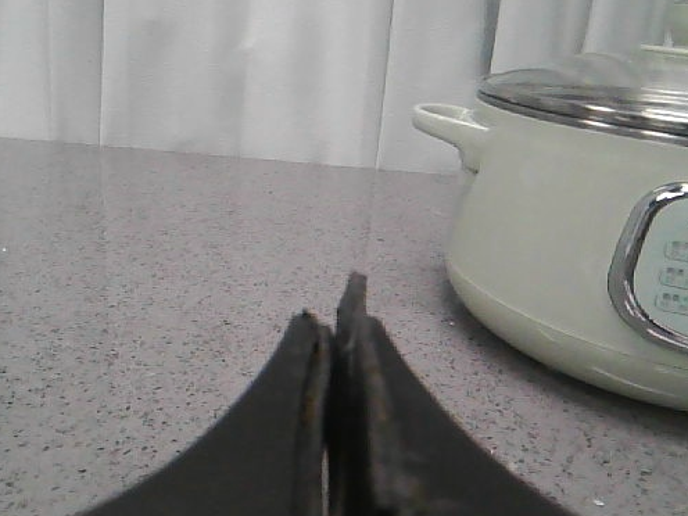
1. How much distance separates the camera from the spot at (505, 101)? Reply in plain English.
Seen from the camera, the spot at (505, 101) lies at a depth of 34.6 centimetres.
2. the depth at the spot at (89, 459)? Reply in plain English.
Seen from the camera, the spot at (89, 459) lies at a depth of 26.8 centimetres.
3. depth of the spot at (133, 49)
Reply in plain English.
The z-distance from the camera to the spot at (133, 49) is 73.7 centimetres.
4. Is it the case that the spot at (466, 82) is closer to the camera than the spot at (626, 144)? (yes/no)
No
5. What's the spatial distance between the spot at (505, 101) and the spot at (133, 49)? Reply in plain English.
Between the spot at (505, 101) and the spot at (133, 49), the distance is 52.4 centimetres.
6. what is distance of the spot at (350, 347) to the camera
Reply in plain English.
Seen from the camera, the spot at (350, 347) lies at a depth of 11.6 centimetres.
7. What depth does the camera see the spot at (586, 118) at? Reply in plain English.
The estimated depth of the spot at (586, 118) from the camera is 30.1 centimetres.
